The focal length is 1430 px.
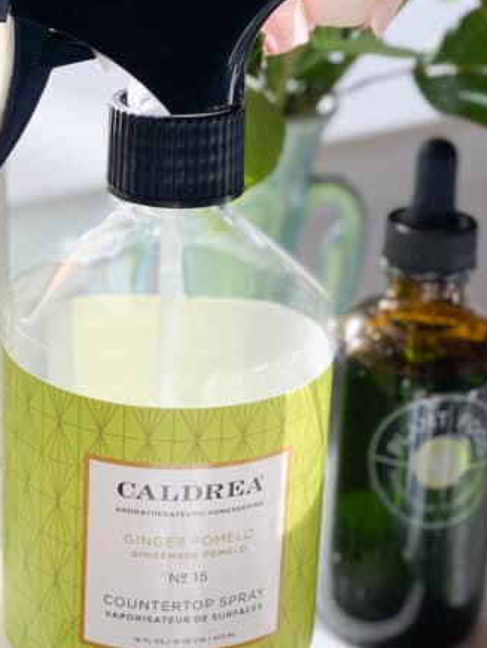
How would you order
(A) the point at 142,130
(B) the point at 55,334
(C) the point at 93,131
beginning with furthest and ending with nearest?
(C) the point at 93,131 → (B) the point at 55,334 → (A) the point at 142,130

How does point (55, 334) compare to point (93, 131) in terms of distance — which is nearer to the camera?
point (55, 334)

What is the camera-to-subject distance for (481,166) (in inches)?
32.5

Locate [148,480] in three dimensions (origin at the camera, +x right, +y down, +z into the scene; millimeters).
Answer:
(-29, 47, 436)

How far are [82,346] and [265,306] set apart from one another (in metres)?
0.06

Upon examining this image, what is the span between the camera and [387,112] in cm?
82

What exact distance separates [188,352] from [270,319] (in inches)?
1.2

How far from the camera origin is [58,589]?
46cm

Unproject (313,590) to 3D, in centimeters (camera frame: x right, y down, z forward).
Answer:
(2, 9, 50)

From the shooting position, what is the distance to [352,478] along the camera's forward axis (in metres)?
0.53

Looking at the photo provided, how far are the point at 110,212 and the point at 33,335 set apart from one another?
5 centimetres

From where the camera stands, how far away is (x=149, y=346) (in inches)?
19.3

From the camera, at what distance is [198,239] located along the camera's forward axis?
48 cm

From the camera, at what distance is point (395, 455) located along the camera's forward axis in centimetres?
51

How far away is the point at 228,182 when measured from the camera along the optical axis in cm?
42

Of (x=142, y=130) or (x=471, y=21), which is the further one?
(x=471, y=21)

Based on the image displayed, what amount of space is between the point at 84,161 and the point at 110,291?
274 millimetres

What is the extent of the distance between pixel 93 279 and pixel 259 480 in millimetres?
97

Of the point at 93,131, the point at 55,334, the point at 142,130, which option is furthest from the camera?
the point at 93,131

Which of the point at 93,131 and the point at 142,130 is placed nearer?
the point at 142,130

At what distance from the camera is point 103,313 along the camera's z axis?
1.61ft

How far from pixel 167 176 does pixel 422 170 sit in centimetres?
12

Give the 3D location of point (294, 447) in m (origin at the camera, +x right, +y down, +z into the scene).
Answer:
(0.02, 0.04, 0.45)
